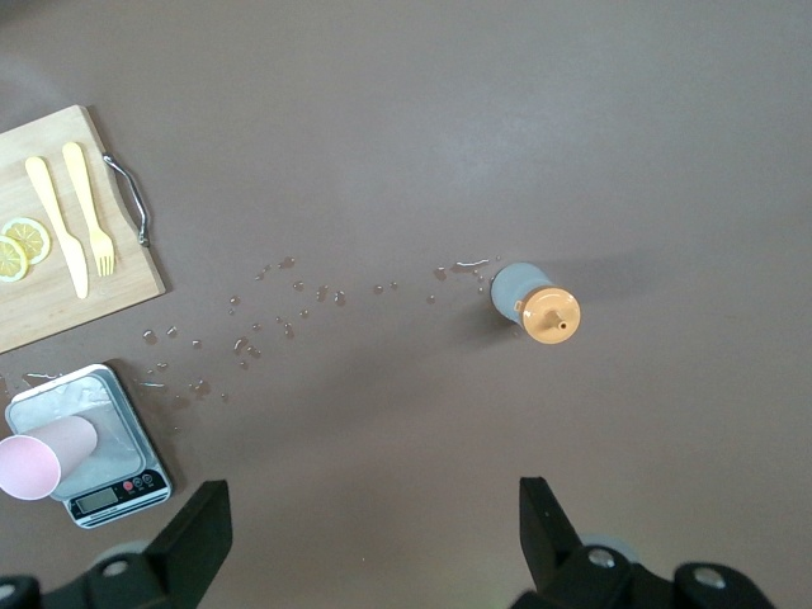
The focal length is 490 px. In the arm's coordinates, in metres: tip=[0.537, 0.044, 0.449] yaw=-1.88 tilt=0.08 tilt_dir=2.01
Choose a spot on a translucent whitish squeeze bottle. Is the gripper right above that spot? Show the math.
Translucent whitish squeeze bottle: at (525, 297)
Where the gripper would land: (418, 291)
Gap right in the picture ~ 0.106 m
Gap up in the picture ~ 0.013 m
Picture right, in the arm's axes = (cos(yaw), sin(yaw)) = (cos(-1.88), sin(-1.88)) = (-0.304, -0.953)
Picture up, in the arm's axes = (-sin(yaw), cos(yaw)) = (0.953, -0.304)
Move = gap right * picture right + gap up * picture up = 0.106 * (-0.304, -0.953) + 0.013 * (0.953, -0.304) = (-0.020, -0.105) m
New position = tip + move = (0.537, 0.044) + (-0.020, -0.105) = (0.517, -0.061) m
Distance to move = sqrt((-0.020)**2 + (-0.105)**2) = 0.107 m
Lined up (within 0.02 m)? 0.107 >= 0.02, so no
